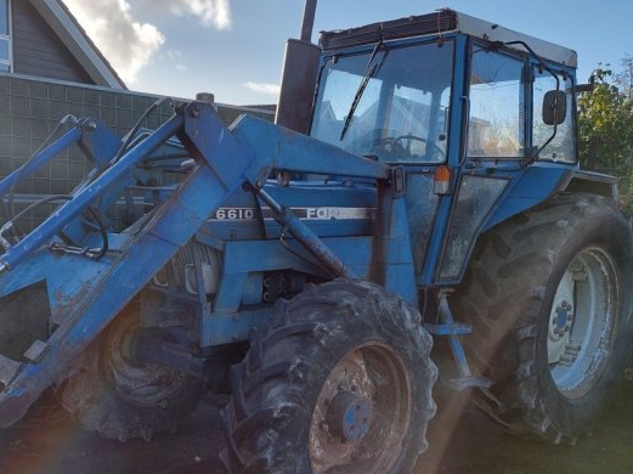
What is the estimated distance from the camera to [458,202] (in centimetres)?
424

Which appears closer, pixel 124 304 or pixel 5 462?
pixel 124 304

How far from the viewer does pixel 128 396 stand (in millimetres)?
4103

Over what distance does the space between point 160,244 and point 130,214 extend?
1345 millimetres

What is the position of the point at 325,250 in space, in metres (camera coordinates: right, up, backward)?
(0.04, -0.07, -3.60)

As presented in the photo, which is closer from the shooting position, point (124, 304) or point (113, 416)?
point (124, 304)

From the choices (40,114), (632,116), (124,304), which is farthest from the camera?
(632,116)

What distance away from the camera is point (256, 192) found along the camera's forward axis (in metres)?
3.39

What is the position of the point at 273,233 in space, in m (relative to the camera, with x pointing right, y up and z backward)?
(-0.23, 0.01, -3.65)

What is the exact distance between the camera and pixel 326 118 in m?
4.72

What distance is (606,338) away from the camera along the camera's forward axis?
200 inches

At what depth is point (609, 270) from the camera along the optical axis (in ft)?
16.7

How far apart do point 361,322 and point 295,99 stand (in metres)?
2.06

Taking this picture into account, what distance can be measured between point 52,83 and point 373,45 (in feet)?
10.6

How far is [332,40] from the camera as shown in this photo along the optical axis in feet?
15.5

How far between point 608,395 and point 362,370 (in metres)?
2.38

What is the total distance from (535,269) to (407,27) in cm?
164

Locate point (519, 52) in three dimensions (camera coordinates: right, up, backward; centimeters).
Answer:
(129, 117, -464)

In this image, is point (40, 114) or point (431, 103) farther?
point (40, 114)

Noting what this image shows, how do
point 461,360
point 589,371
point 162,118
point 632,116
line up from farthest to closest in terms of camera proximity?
1. point 632,116
2. point 162,118
3. point 589,371
4. point 461,360

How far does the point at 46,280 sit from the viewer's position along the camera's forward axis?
11.0 ft

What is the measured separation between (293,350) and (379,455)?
2.79 feet

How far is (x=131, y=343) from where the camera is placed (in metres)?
4.11
